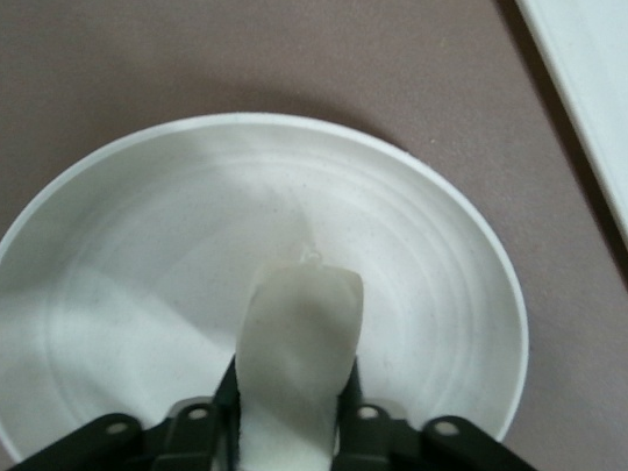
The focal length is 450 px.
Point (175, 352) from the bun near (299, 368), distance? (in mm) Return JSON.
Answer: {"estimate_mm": 74}
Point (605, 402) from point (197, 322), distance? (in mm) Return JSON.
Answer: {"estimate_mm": 193}
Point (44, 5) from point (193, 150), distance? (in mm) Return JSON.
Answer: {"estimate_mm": 63}
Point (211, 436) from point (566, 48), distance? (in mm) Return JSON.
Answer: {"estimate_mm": 158}
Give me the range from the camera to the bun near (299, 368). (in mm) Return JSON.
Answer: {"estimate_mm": 132}
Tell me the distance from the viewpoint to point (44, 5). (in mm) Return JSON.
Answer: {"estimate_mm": 139}
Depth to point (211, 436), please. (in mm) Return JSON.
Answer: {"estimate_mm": 110}
